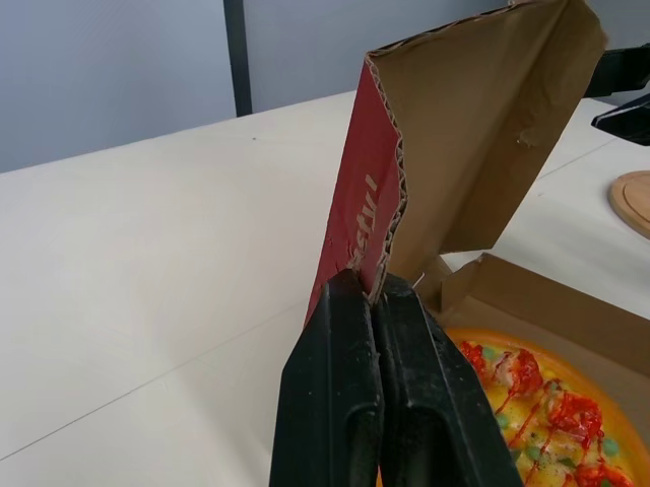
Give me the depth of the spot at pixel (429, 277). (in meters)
It's roughly 0.333 m from the lens.
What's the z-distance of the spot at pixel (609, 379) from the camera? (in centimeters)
Roughly 29.1 cm.
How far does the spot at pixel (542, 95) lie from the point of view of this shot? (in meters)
Its depth is about 0.221 m.
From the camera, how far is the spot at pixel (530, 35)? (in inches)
I'd estimate 7.0 in.
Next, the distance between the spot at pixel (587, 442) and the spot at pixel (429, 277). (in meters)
My estimate is 0.150 m.
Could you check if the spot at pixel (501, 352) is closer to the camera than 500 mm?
Yes.
